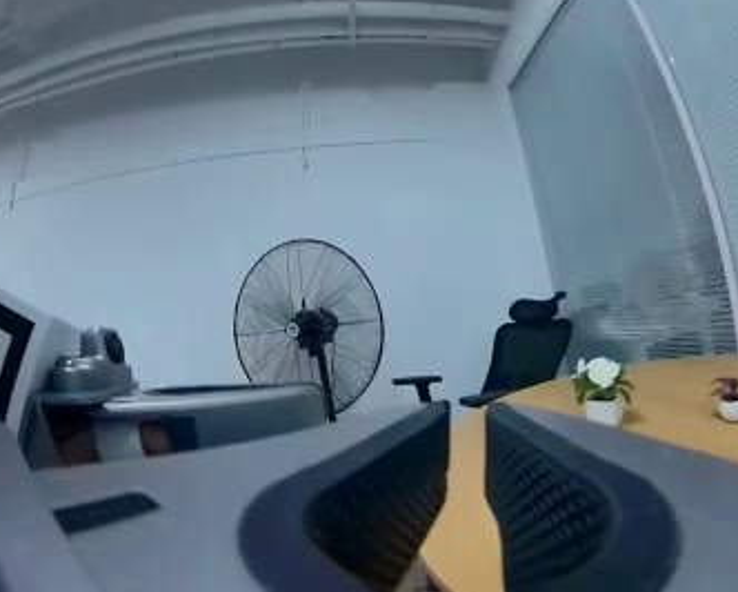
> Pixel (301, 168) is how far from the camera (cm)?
204.3cm
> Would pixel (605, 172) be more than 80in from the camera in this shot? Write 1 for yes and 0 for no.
0
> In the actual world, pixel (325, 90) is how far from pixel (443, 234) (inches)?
51.0in
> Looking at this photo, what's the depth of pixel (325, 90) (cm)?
207.6cm
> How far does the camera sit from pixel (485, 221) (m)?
1.909m
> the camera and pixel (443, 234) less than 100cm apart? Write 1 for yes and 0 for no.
0
